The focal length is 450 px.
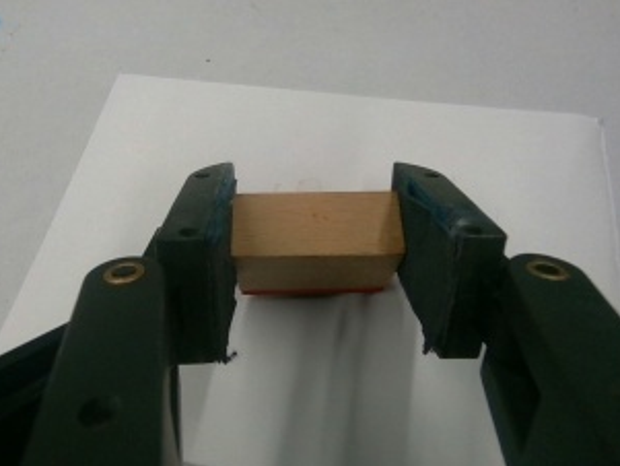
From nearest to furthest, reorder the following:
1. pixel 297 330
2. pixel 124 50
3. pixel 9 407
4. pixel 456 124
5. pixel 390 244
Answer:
pixel 9 407
pixel 390 244
pixel 297 330
pixel 456 124
pixel 124 50

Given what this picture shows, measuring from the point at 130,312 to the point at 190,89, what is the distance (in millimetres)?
100

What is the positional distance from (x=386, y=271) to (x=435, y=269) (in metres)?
0.017

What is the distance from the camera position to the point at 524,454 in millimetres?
64

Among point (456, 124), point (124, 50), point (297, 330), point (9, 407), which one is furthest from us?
point (124, 50)

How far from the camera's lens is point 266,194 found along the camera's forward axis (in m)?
0.091

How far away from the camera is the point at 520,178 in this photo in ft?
0.403

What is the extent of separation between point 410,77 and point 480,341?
0.292 feet

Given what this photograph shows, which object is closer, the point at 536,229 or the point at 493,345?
the point at 493,345

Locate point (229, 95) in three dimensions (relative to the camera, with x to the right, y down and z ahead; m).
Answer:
(-0.025, -0.043, 0.140)

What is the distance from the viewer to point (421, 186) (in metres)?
0.088

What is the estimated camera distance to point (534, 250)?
0.115m

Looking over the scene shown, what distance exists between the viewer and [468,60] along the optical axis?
0.457ft

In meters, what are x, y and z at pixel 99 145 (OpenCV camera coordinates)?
(-0.066, -0.027, 0.136)

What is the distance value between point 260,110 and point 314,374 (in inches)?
3.12

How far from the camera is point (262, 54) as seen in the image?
0.478ft

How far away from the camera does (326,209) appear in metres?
0.089

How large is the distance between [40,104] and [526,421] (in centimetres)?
16.1

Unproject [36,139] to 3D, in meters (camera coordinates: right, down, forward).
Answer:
(-0.088, -0.030, 0.139)

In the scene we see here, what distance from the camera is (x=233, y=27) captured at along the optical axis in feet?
0.497

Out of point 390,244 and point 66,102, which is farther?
point 66,102

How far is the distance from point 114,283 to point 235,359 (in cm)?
4.9

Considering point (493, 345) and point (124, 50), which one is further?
point (124, 50)
